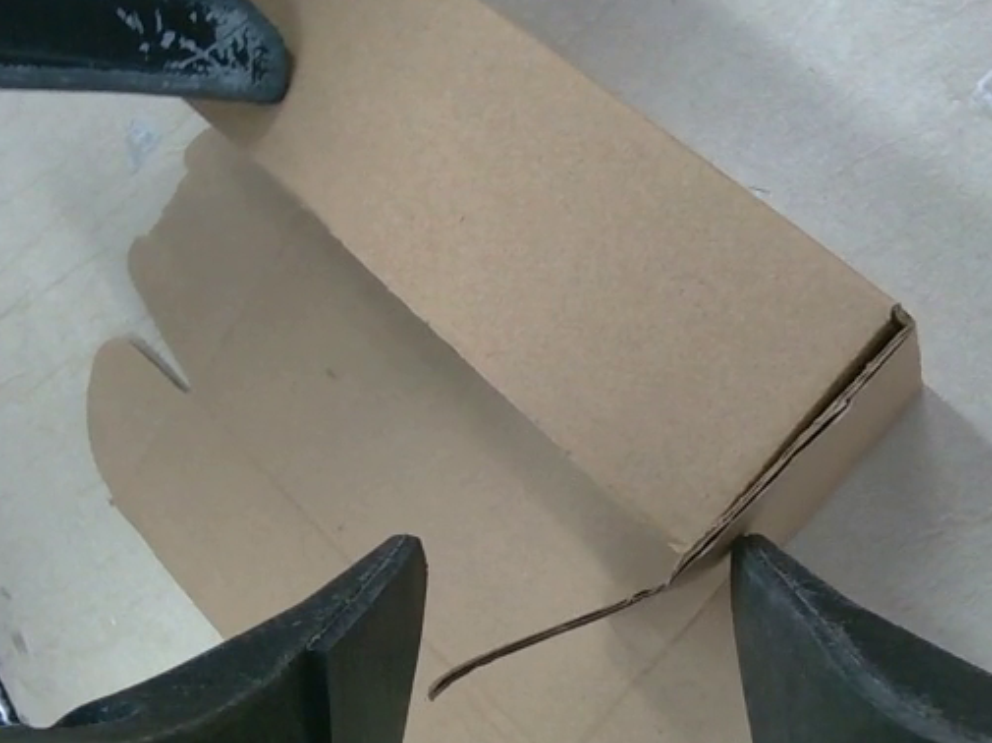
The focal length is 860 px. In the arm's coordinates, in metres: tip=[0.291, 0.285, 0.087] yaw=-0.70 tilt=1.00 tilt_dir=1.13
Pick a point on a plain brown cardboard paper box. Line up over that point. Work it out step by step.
Plain brown cardboard paper box: pixel (680, 350)
Going straight down, the gripper lands at: (689, 537)
Gap right in the picture ≈ 0.025 m
Gap up in the picture ≈ 0.030 m
Picture right, in the arm's axes = (cos(yaw), sin(yaw)) = (cos(-0.70), sin(-0.70)) = (0.765, -0.644)
Picture up, in the arm's axes = (-sin(yaw), cos(yaw)) = (0.644, 0.765)
Move = gap right × picture right + gap up × picture up = 0.025 × (0.765, -0.644) + 0.030 × (0.644, 0.765) = (0.038, 0.007) m
New position = tip + move = (0.291, 0.285) + (0.038, 0.007) = (0.329, 0.292) m
Length of the move = √(0.038² + 0.007²) = 0.039 m
Lined up already (within 0.02 m)? 0.039 ≥ 0.02, so no
